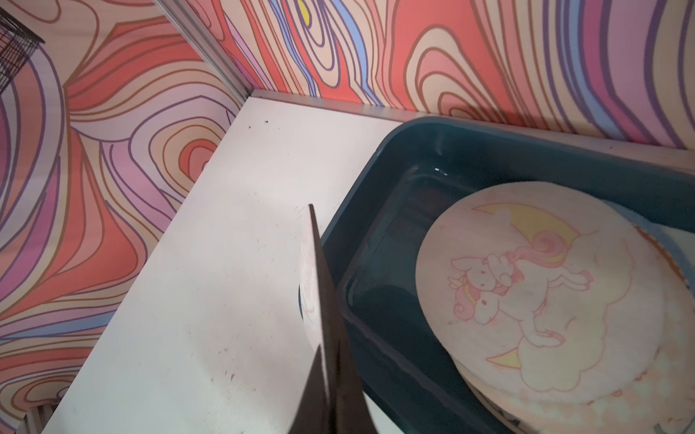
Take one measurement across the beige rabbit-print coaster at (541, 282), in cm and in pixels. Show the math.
Actual span ≈ 17.4 cm
Edges: (524, 398), (556, 185)
Span in pixels = √((556 − 524)² + (398 − 185)²) = 215 px
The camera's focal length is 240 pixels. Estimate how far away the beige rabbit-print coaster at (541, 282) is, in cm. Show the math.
Distance = focal length × actual span / span in pixels = 240 × 17.4 / 215 = 19.4 cm
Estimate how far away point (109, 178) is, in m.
0.44
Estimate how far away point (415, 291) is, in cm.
27.1
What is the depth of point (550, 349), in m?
0.19
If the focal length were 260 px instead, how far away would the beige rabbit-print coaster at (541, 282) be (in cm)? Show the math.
Distance = focal length × actual span / span in pixels = 260 × 17.4 / 215 = 21.0 cm
